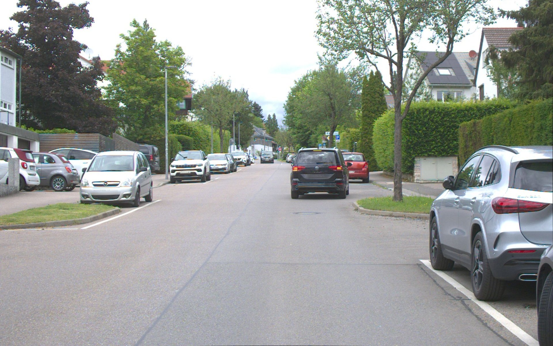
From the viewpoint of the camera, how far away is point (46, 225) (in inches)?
821

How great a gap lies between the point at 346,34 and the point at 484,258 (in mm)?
16064

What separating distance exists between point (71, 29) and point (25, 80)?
290 inches

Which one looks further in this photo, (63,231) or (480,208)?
(63,231)

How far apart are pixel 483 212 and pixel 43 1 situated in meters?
59.5

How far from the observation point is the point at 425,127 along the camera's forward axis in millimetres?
46356

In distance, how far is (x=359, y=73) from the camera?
3133 inches

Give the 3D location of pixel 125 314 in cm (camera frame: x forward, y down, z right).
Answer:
(941, 137, -142)

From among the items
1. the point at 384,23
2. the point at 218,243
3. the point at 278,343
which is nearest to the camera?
the point at 278,343

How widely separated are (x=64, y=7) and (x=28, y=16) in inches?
98.3

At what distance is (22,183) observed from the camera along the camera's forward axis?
33.9 metres

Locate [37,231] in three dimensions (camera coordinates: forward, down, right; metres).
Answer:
(20.01, 1.24, -4.82)

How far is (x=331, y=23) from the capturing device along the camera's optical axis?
912 inches

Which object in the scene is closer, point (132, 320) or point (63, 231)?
point (132, 320)

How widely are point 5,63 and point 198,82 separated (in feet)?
59.2

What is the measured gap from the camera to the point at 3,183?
3491cm

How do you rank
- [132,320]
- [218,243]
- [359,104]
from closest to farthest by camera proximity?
[132,320], [218,243], [359,104]

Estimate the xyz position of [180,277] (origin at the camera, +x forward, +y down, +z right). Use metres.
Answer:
(12.07, 1.31, -1.15)

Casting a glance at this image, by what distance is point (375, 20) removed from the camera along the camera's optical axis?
975 inches

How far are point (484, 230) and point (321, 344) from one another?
3.04m

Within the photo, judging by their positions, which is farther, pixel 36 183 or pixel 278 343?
pixel 36 183

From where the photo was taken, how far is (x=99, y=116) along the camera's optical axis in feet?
209

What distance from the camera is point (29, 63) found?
64777 millimetres
